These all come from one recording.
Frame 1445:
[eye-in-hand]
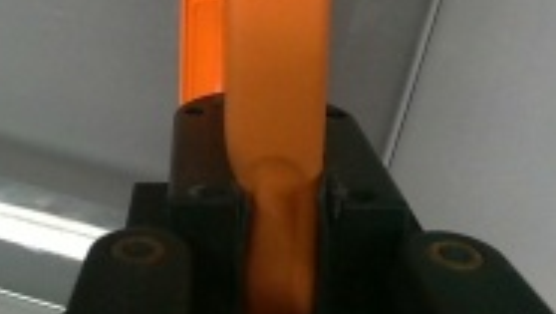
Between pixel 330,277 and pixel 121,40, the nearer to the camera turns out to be pixel 330,277.
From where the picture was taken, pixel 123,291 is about 6 cm away.
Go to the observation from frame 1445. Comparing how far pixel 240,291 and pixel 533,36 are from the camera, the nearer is pixel 240,291.
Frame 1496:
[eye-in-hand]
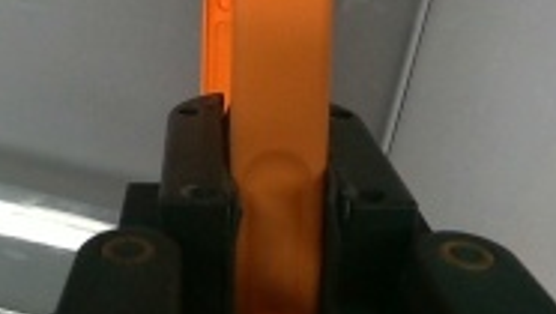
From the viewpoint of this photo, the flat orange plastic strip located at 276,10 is 7 cm away.
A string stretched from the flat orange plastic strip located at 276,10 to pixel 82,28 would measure 9 cm.
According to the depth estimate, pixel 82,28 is 15 cm from the camera.
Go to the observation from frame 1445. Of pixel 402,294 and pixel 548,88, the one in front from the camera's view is pixel 402,294.
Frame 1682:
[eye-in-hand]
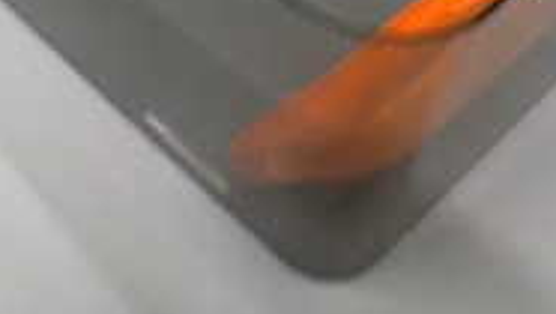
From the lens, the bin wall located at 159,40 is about 16 cm away.
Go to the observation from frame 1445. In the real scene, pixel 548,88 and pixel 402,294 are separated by 12 cm, point to point.
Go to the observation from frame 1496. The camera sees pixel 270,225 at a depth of 8 cm.
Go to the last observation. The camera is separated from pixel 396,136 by 14 cm.
